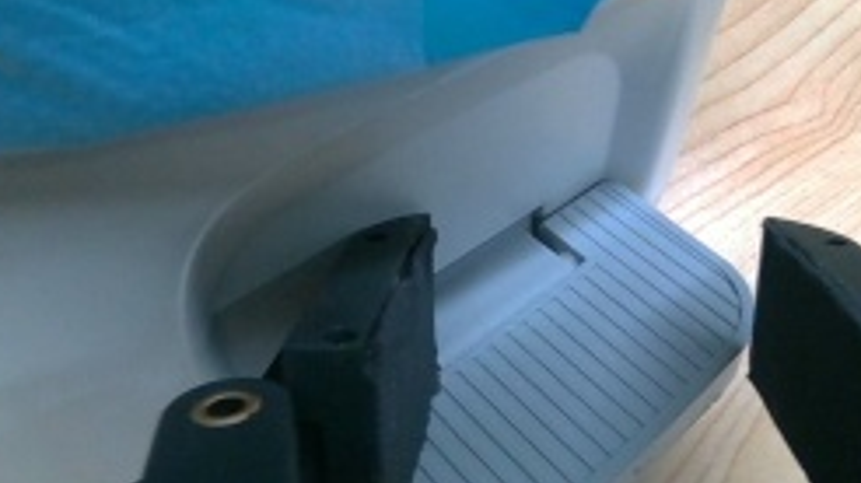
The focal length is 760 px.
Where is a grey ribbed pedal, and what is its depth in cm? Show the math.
Pixel: (589, 379)
Edge pixels: (464, 356), (634, 467)
Size in the image = √((634 - 464)² + (467 - 356)²) = 203 px
True size ≈ 2.4 cm
Distance = focal length · true size / size in the image = 760 · 2.4 / 203 = 9.0 cm
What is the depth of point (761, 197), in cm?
17.3
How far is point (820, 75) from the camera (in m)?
0.204
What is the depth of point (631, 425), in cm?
9.2
